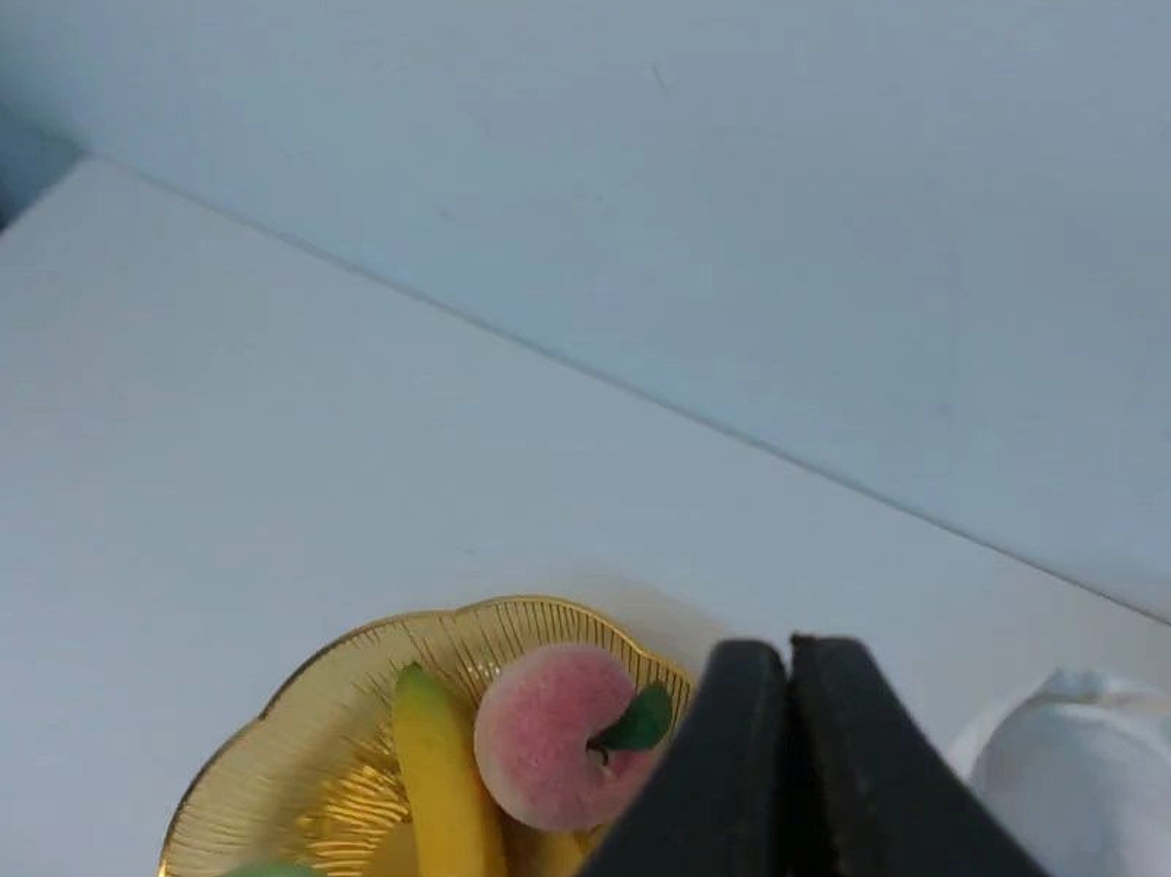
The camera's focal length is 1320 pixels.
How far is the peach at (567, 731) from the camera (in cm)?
50.9
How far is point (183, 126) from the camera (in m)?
0.663
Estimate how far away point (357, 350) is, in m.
0.680
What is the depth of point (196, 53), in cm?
60.0
